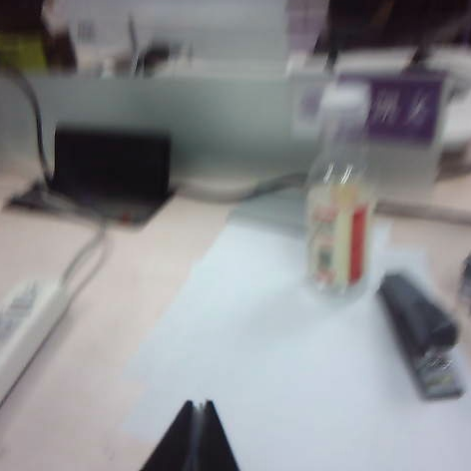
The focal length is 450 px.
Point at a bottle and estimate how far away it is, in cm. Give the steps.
Location: (339, 207)
Edge pixels: (307, 186), (370, 186)
Size in pixels = 370 - 307 = 63 px
Physical size ≈ 5.7 cm
Depth = focal length · physical size / size in pixels = 450 · 5.7 / 63 = 40.7 cm
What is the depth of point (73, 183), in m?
0.763
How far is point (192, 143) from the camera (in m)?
0.705
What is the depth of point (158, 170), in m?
0.711
